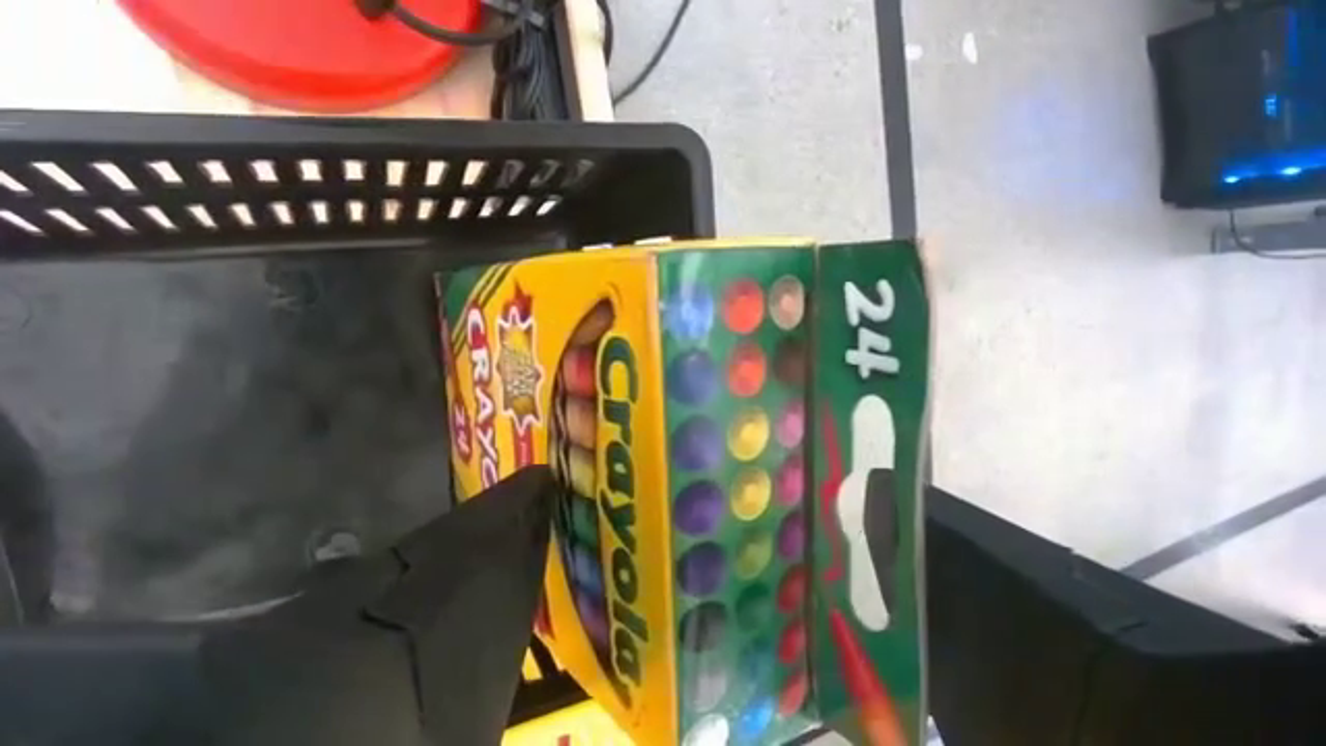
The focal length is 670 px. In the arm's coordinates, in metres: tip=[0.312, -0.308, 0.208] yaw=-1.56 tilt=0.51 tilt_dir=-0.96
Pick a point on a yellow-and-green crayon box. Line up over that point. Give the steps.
Yellow-and-green crayon box: at (705, 488)
Where the gripper would land: (722, 489)
Offset right in the image ~ -0.013 m
Offset up in the image ~ 0.006 m
Image right, in the arm's axes = (cos(yaw), sin(yaw)) = (cos(-1.56), sin(-1.56)) = (0.011, -1.000)
Image up, in the arm's axes = (-sin(yaw), cos(yaw)) = (1.000, 0.011)
Move = offset right * image right + offset up * image up = -0.013 * (0.011, -1.000) + 0.006 * (1.000, 0.011) = (0.006, 0.013) m
Target = tip + move = (0.312, -0.308) + (0.006, 0.013) = (0.318, -0.295) m
Distance to move = sqrt(0.006**2 + 0.013**2) = 0.014 m
Lined up already (within 0.02 m)? 0.014 < 0.02, so yes
